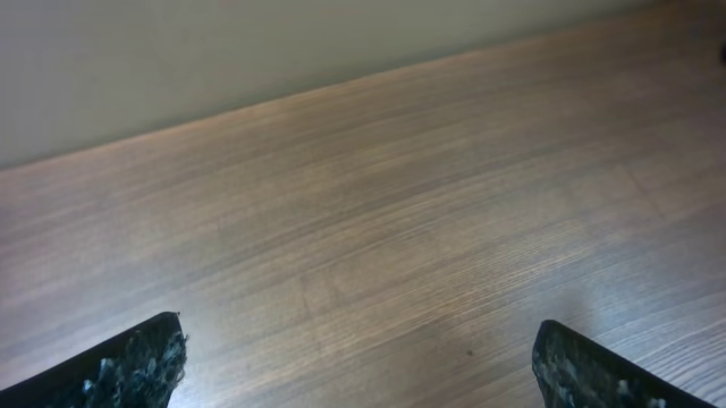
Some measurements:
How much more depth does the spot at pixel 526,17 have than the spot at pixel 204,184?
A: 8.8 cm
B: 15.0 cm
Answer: B
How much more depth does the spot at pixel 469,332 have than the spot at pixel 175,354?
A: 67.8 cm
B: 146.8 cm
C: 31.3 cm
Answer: C
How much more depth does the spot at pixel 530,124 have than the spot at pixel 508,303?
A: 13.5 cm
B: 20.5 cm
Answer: A
